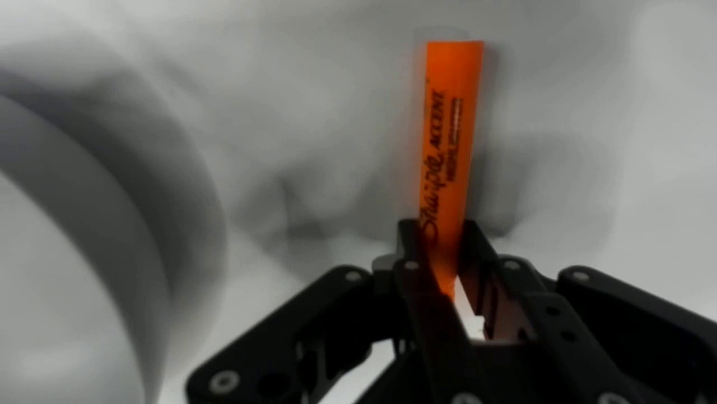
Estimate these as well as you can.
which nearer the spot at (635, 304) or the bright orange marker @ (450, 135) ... The spot at (635, 304)
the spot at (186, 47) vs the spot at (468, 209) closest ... The spot at (186, 47)
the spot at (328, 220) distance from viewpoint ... 167 mm
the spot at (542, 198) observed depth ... 163 mm
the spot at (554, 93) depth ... 147 mm
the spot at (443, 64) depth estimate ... 130 mm
